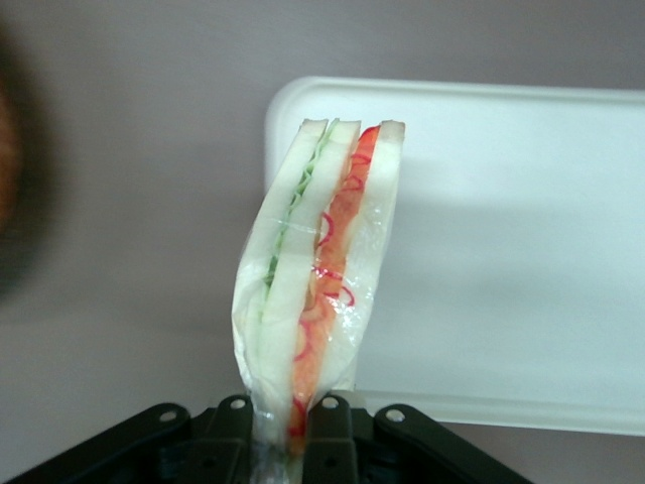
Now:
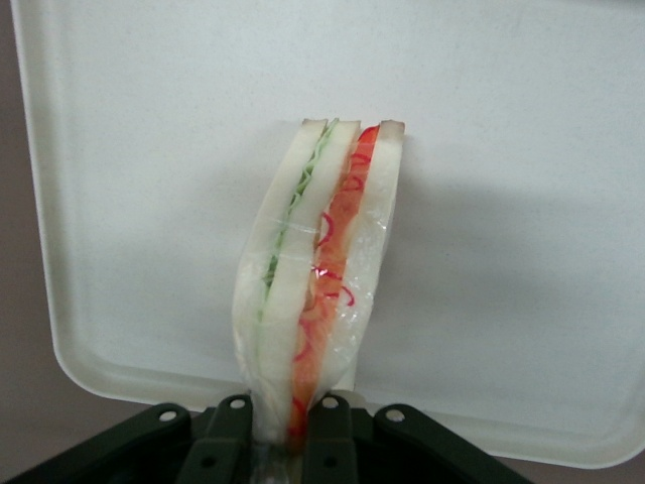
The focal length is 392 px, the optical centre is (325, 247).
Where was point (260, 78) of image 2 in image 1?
[432, 175]
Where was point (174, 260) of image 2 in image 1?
hidden
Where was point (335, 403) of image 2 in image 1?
on the gripper
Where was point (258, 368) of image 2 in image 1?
moved
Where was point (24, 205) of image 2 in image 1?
hidden
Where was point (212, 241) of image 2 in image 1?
[391, 288]
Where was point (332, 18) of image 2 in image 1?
[483, 134]
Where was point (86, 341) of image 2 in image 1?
hidden
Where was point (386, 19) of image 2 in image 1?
[520, 132]
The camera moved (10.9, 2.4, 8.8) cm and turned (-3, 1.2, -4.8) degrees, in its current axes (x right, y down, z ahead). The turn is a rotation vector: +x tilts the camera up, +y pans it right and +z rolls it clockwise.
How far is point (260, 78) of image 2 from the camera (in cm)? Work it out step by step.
Match in image 1: (432, 175)
Lens distortion: small
With the camera's turn undone = (432, 175) rotated by (3, -1.2, 4.8) degrees = (431, 163)
Disparity in x = 431 − 260 = 171 px
Pixels from centre = 431 − 325 = 106 px
Depth = (focal length × move right − pixels from centre × move ahead) ÷ disparity = (392 × 10.9 − 106 × 8.8) ÷ 171 = (4272.8 − 932.8) ÷ 171 = 3340 ÷ 171 = 19.5 cm
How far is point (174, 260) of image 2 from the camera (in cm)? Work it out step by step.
Match in image 1: hidden, so can't triangulate
Estimated depth ≈ 23.0 cm
